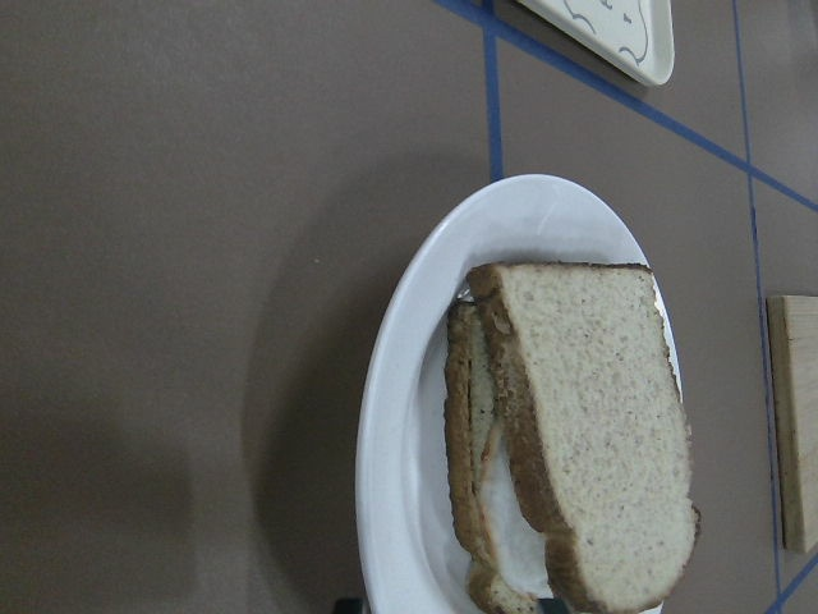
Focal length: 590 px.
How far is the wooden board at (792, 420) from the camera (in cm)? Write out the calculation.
Real size ≈ 24.0 cm
Opposite edges: (792, 296), (792, 549)
Size in the image = 549 - 296 = 253 px
Distance = focal length * real size / size in the image = 590 * 24.0 / 253 = 56.0 cm
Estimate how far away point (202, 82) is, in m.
0.182
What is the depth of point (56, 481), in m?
0.148
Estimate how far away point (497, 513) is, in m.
0.222
